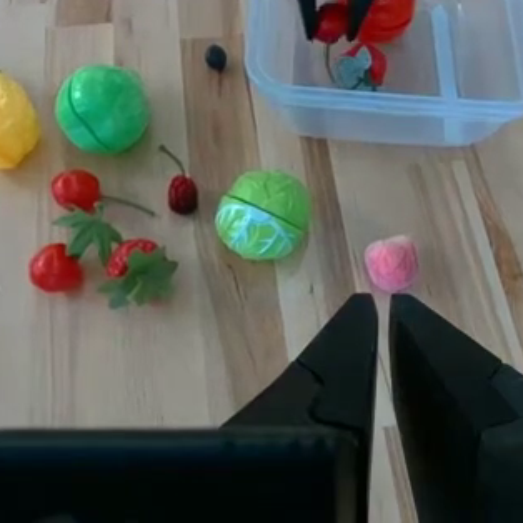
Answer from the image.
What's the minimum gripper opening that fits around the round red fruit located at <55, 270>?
Approximately 0.9 in.
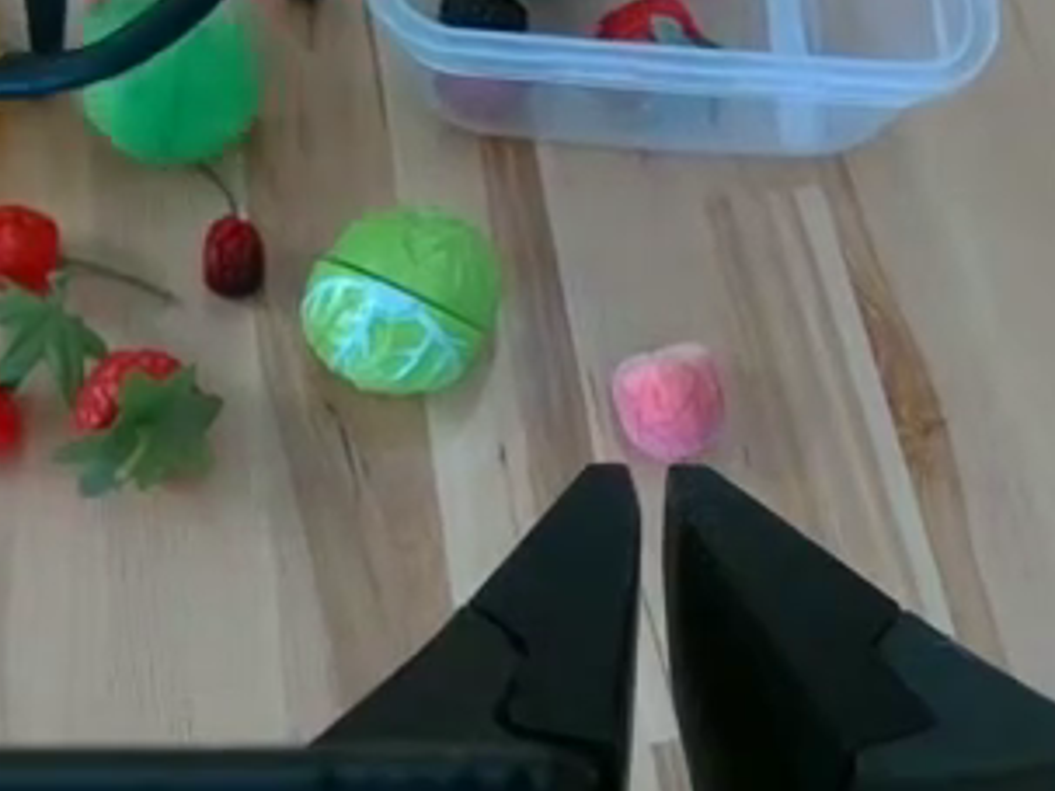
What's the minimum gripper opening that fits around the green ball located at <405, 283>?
Approximately 2.0 in.
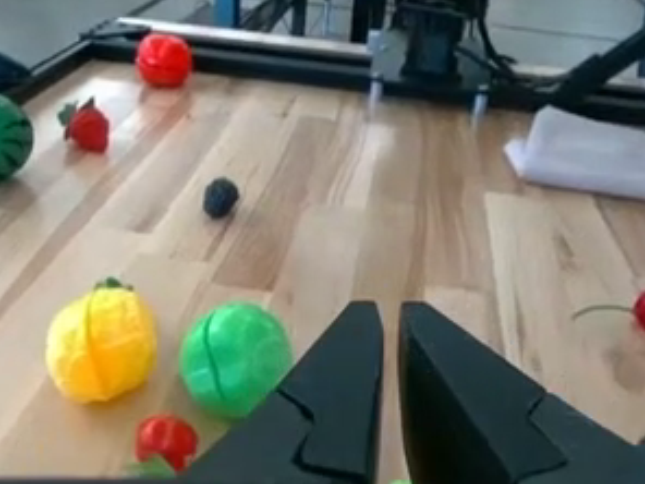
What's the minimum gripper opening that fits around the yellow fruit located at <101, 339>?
Approximately 1.9 in.
